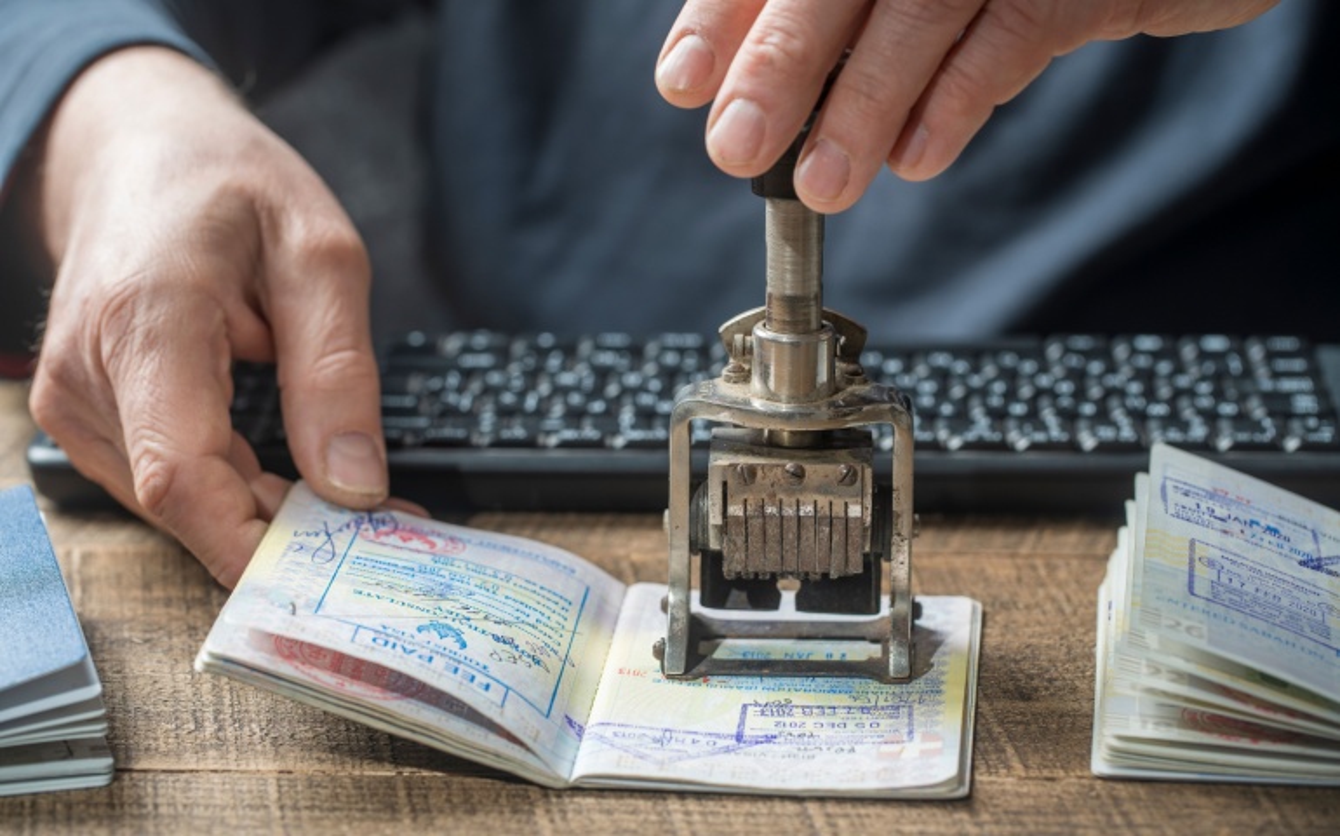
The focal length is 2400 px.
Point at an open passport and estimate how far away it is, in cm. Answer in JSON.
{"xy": [571, 664], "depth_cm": 56.4}
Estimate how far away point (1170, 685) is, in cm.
52.3
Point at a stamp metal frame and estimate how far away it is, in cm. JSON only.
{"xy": [820, 631], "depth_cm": 57.5}
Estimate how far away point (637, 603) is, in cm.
60.1
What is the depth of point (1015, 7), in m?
0.537
